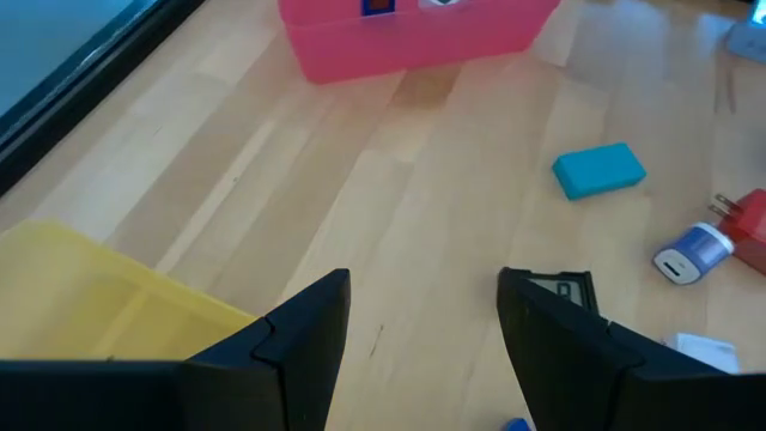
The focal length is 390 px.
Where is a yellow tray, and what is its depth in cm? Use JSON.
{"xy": [91, 307], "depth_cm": 26.3}
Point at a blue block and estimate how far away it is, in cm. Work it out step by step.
Position in the image: (600, 169)
Endpoints: (560, 179), (637, 159)
Size in pixels = √((637 − 560)² + (179 − 159)²) = 80 px
Physical size ≈ 6.5 cm
Distance from the camera = focal length × physical size ÷ size in pixels = 390 × 6.5 ÷ 80 = 31.7 cm
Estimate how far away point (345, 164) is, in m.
0.323
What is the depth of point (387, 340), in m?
0.258
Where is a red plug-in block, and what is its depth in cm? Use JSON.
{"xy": [743, 213], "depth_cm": 28.2}
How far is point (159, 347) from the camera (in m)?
0.252
